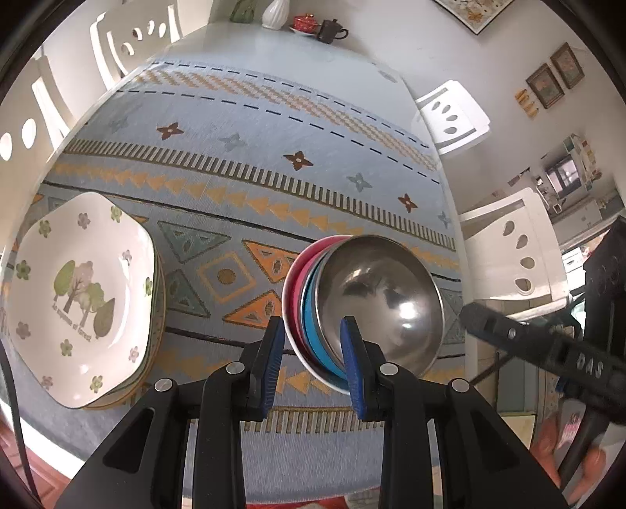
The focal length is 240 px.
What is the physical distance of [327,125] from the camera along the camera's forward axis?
0.39 metres

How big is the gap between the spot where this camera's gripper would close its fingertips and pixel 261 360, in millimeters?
48

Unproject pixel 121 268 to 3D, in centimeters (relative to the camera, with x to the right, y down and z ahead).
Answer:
(-17.0, 0.7, 16.7)

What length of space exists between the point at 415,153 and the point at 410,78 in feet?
2.21

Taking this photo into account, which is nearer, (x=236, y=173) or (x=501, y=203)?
(x=236, y=173)

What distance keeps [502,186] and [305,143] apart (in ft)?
5.47

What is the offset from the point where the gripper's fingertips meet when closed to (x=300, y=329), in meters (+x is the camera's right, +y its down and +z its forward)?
(-0.007, 0.014, 0.036)

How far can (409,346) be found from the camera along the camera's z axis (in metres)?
0.17

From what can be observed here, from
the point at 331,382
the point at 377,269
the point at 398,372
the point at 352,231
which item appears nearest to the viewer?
the point at 398,372

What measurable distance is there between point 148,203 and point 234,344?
0.607ft

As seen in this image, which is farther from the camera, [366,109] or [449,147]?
[449,147]

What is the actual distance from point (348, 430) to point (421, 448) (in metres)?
0.22

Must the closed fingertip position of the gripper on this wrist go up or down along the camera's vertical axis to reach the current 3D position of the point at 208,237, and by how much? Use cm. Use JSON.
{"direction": "up", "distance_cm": 6.0}

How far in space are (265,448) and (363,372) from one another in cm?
18.8

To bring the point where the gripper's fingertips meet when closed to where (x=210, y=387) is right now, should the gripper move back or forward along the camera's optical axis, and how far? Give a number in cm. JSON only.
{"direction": "back", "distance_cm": 6.4}

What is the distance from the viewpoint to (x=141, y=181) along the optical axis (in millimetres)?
228

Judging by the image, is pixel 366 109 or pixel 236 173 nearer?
pixel 236 173

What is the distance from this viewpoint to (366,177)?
367 mm

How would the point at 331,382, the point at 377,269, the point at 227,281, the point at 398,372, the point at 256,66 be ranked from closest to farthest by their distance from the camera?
the point at 398,372 → the point at 331,382 → the point at 377,269 → the point at 227,281 → the point at 256,66

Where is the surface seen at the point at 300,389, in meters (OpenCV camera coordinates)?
(-0.010, 0.129, 0.218)

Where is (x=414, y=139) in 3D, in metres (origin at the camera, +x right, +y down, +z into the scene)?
(0.256, -0.301, 0.501)

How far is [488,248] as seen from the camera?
22.47 inches

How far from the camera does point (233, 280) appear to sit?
0.23m

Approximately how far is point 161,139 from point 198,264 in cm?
19.8

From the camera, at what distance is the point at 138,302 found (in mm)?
156

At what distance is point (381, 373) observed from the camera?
77mm

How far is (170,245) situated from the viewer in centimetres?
22.1
